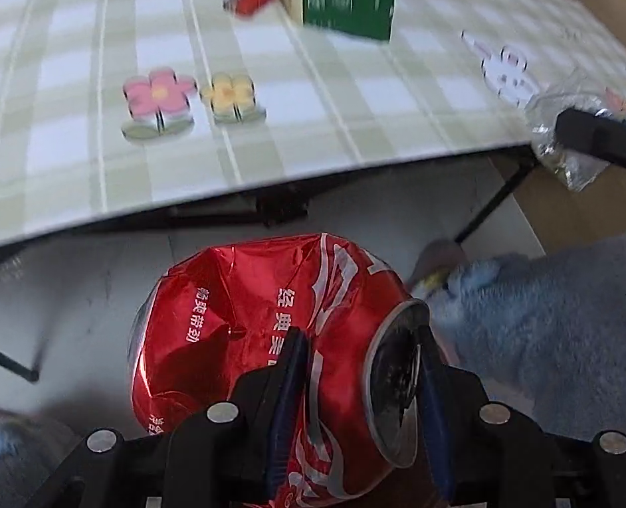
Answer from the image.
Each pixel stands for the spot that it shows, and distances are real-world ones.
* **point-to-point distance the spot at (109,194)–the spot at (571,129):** 20.7 centimeters.
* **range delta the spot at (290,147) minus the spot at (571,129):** 6.5 centimeters.
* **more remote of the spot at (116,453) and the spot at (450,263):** The spot at (450,263).
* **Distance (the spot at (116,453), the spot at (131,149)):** 15.6 centimeters.
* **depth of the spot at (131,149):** 18.5 centimeters.
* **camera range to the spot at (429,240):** 81.9 centimeters.
